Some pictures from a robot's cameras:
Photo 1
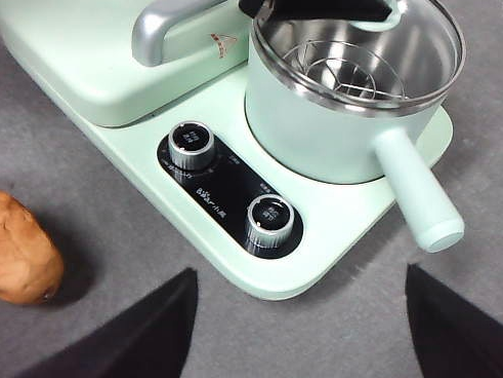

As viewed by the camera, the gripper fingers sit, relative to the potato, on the right.
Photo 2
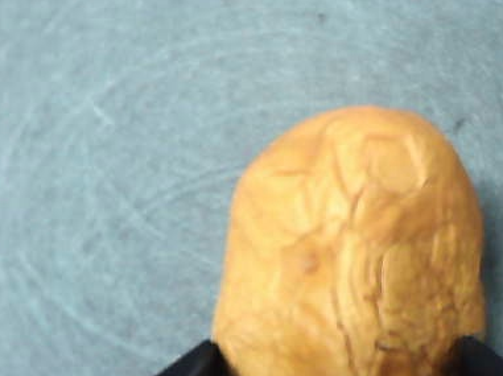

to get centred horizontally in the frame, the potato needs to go left.
